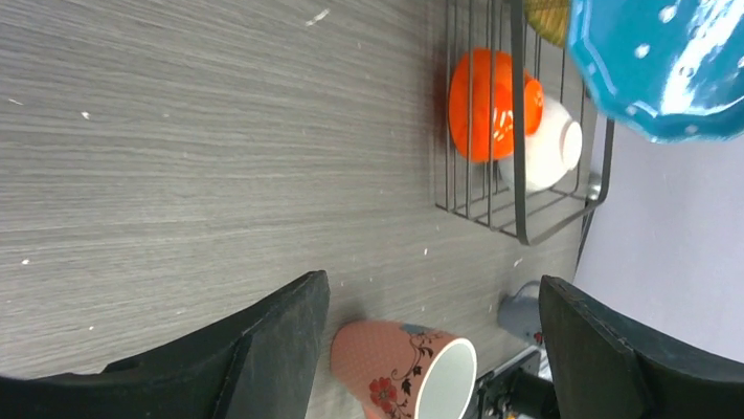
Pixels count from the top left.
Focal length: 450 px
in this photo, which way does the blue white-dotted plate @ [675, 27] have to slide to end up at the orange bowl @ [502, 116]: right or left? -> left
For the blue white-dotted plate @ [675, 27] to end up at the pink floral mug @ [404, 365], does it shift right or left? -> left
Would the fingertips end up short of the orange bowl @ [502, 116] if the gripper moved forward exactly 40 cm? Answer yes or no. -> no
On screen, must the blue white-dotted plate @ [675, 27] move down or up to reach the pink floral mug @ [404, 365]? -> down
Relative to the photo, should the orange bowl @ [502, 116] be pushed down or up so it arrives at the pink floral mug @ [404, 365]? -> down
